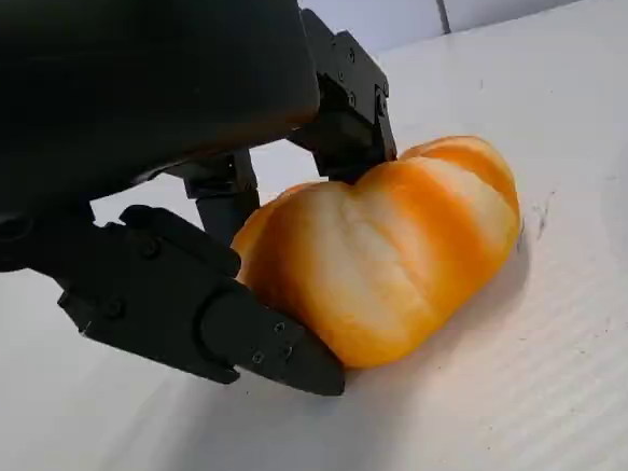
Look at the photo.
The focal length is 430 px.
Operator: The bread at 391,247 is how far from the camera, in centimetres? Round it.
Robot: approximately 12 cm
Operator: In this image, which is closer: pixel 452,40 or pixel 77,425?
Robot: pixel 77,425
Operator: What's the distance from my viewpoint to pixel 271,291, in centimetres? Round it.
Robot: approximately 12 cm
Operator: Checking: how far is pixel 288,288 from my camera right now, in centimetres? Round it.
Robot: approximately 12 cm
